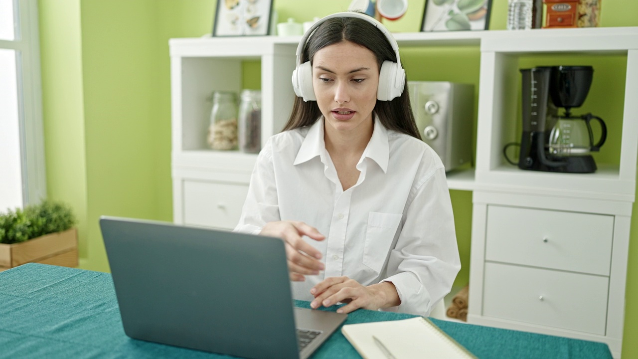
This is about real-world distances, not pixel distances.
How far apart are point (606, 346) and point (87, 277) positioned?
3.30 feet

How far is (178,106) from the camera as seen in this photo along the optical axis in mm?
2664

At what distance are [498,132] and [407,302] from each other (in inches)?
42.8

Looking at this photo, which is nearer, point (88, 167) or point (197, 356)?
point (197, 356)

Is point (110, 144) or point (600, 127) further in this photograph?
point (110, 144)

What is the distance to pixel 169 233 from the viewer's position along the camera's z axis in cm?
85

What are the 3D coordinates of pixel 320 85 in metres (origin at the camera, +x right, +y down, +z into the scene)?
(0.00, -0.22, 1.46)

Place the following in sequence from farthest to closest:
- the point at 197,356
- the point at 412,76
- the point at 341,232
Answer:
the point at 412,76 → the point at 341,232 → the point at 197,356

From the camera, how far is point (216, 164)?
2600 mm

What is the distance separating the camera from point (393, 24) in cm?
254

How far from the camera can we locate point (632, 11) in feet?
7.14

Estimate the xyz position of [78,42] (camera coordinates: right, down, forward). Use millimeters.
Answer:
(-1027, -583, 2598)

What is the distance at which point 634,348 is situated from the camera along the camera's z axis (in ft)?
7.60

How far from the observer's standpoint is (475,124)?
2518mm

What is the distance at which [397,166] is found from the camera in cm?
150

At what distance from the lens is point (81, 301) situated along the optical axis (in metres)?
1.15

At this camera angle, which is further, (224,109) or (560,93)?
(224,109)

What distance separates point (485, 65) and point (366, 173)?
2.75 feet

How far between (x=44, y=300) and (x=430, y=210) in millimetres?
836

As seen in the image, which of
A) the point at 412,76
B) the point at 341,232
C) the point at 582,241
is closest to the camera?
the point at 341,232

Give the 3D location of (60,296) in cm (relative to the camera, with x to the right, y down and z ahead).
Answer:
(-50, 23, 118)

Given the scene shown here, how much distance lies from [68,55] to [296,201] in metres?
1.61

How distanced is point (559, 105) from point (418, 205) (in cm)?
96
